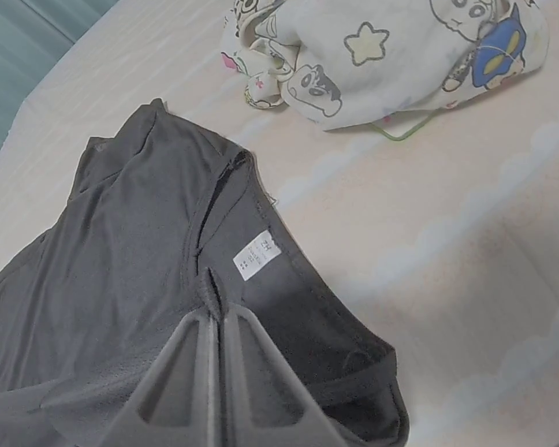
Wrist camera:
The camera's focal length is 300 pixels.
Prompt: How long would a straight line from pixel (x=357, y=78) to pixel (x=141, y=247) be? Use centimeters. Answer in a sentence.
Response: Going straight from pixel (x=357, y=78) to pixel (x=141, y=247) covers 21.3 centimeters.

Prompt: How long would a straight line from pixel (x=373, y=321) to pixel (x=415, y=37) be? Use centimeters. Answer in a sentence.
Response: Going straight from pixel (x=373, y=321) to pixel (x=415, y=37) covers 14.7 centimeters.

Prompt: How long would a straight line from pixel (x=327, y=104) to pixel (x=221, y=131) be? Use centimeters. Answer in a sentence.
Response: Going straight from pixel (x=327, y=104) to pixel (x=221, y=131) covers 11.7 centimeters.

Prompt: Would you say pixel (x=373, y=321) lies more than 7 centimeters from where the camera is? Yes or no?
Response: yes

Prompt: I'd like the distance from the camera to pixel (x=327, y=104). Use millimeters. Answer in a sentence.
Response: Pixel (x=327, y=104) lies at roughly 184 millimeters from the camera.

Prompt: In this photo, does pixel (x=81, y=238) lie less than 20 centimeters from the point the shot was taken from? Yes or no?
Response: no

